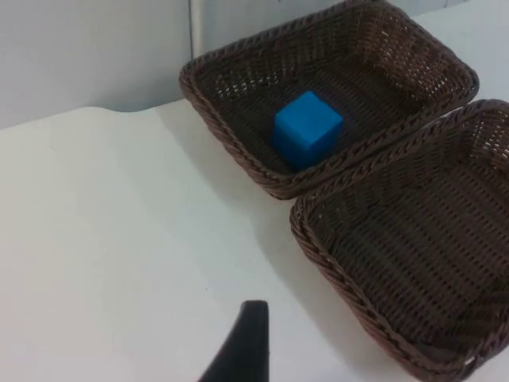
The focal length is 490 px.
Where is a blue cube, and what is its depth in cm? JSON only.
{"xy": [308, 126], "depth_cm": 48.2}
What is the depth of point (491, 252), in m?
0.48
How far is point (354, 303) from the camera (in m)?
0.39
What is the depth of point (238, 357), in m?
0.09
